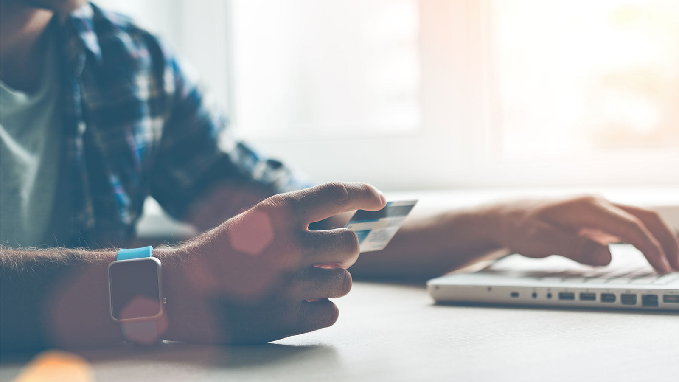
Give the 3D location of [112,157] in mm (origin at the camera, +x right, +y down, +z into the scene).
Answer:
(-407, -60, 969)

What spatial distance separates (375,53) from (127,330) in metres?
1.15

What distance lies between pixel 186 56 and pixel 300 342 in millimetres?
1354

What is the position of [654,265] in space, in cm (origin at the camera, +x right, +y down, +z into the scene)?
(41, 10, 70)

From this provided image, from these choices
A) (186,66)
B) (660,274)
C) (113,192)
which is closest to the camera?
(660,274)

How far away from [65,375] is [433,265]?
542 mm

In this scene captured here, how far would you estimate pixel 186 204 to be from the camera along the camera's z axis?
1123mm

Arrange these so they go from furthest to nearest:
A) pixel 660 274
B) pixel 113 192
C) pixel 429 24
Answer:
pixel 429 24, pixel 113 192, pixel 660 274

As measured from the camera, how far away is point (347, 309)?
2.10 feet

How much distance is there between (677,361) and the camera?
413 millimetres

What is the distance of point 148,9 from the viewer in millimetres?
1598

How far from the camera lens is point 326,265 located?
0.52 meters

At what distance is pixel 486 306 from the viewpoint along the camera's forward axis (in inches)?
24.7

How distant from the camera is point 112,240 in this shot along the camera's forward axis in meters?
0.97

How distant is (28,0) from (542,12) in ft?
3.59

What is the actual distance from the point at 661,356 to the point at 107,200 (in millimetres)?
844

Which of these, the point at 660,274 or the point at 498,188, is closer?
the point at 660,274

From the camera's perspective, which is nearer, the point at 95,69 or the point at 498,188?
the point at 95,69

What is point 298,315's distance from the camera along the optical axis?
500mm

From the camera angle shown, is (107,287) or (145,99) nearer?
(107,287)

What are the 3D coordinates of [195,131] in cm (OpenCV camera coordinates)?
(-30, -12, 112)

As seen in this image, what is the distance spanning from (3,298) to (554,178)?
1.18 meters

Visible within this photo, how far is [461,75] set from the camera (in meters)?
1.38
